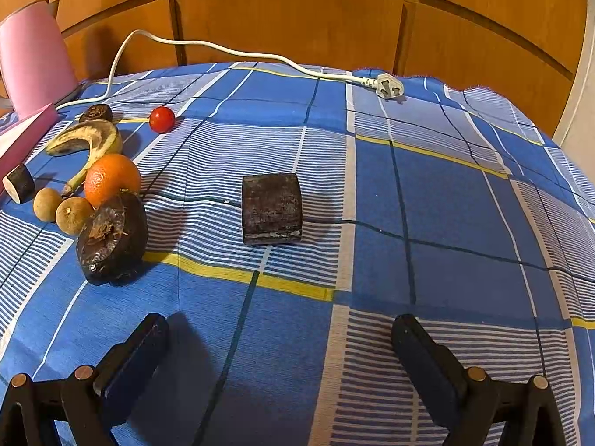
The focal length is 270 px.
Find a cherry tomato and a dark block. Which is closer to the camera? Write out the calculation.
Cherry tomato: pixel (162, 119), depth ≈ 21.4 cm
Dark block: pixel (272, 198), depth ≈ 11.9 cm
Depths: 11.9 < 21.4
Answer: dark block
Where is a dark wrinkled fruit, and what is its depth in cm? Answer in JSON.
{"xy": [111, 243], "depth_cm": 10.8}
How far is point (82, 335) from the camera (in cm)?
9.8
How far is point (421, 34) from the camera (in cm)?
28.9
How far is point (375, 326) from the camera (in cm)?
10.8
